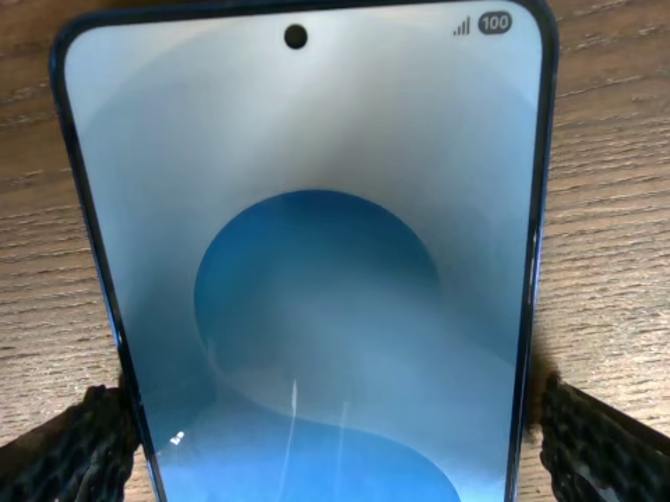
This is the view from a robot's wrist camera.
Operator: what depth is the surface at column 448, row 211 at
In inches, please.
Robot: 3.2in or so.
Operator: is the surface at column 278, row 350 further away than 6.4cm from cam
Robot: yes
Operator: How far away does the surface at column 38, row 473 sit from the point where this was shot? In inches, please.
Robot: 2.7in from the camera.
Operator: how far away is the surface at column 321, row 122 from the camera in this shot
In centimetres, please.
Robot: The depth is 7.6cm.
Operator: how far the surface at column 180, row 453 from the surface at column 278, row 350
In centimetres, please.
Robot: approx 3.4cm
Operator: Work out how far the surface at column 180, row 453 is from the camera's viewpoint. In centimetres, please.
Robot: I'd estimate 9.7cm.
